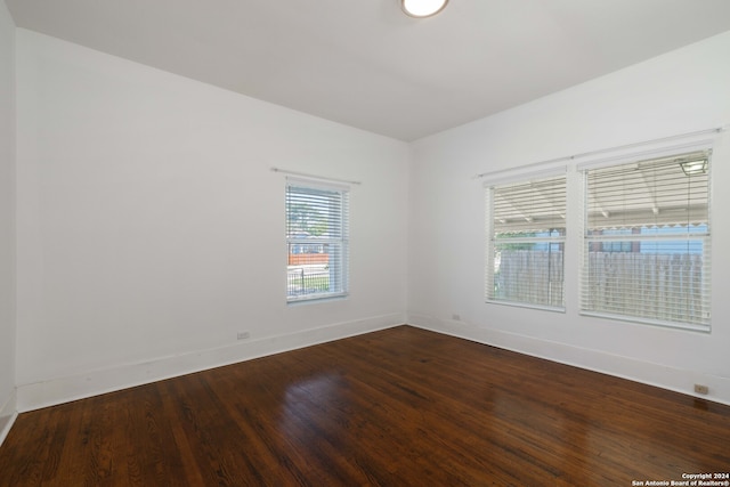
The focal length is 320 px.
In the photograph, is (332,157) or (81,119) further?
(332,157)

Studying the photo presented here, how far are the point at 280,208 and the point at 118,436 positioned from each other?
2487 mm

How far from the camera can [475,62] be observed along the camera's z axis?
9.61 ft

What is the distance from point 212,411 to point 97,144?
2437 mm

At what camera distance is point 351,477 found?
1734mm

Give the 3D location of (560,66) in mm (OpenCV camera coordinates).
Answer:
(1822, -1647, 3018)

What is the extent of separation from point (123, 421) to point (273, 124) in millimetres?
3127

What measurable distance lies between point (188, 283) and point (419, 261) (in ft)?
10.4

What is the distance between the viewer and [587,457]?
1.89 meters

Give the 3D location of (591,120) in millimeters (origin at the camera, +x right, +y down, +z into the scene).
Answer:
(2304, -1254, 3297)

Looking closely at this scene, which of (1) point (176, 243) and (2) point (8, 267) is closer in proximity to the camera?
(2) point (8, 267)

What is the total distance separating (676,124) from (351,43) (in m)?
2.89

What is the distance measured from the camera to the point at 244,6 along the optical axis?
227 centimetres

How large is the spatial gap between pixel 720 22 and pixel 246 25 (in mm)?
3568

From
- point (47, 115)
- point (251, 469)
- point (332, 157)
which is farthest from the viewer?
point (332, 157)

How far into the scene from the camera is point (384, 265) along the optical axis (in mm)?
4961

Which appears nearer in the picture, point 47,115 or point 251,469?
point 251,469

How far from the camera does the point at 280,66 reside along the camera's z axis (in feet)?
9.93

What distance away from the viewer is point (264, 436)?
2117mm

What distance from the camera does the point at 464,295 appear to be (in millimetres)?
4414

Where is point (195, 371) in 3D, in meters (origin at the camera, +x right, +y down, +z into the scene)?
(-1.68, 1.27, 3.22)

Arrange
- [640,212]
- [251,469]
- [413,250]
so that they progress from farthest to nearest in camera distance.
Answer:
1. [413,250]
2. [640,212]
3. [251,469]

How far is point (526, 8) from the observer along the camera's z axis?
2.28 metres
